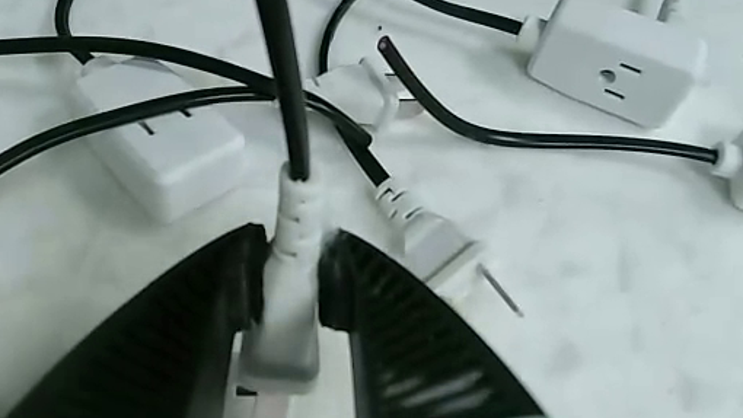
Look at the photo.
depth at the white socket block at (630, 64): 0.21 metres
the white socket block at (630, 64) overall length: 0.05 metres
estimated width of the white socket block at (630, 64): 0.03 metres
